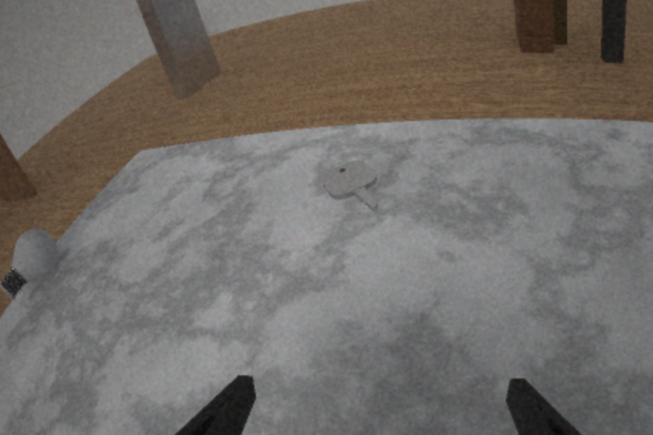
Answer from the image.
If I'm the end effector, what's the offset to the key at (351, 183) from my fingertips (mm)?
17 mm left, 43 mm up, 125 mm forward
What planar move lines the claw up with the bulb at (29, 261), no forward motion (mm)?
238 mm left, 2 mm up
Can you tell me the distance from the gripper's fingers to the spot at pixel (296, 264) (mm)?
92 mm
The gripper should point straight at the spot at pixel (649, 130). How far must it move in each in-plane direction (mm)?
167 mm right, 80 mm up
